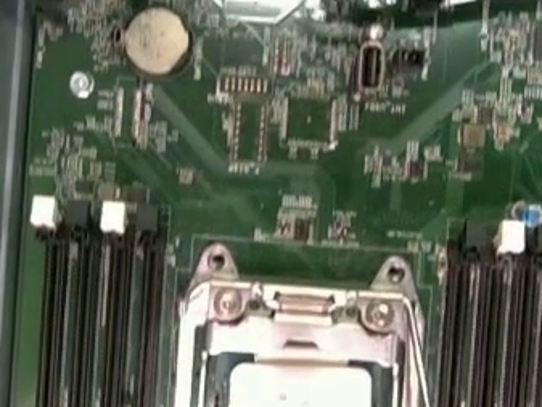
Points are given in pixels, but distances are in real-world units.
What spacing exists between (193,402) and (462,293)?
0.293ft

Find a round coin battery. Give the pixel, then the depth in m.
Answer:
(156, 41), 0.193 m

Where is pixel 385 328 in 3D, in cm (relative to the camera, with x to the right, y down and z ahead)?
(3.4, 3.8, 19.5)

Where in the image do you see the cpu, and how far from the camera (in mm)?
(301,401), 192 mm

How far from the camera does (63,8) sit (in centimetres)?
18.3

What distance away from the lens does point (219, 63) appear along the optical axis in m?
0.199

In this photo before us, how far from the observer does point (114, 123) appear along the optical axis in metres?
0.199

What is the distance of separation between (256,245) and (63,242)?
0.059m

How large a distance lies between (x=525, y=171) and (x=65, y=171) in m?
0.144

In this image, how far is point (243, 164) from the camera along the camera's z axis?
200 mm

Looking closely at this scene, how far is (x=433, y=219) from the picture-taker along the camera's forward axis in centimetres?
20.0

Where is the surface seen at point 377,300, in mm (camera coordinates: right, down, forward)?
(32, 29, 195)

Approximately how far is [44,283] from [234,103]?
0.082 meters

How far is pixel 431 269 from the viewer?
200mm

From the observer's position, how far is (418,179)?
20.0 cm

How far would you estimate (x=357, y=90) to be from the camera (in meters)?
0.199
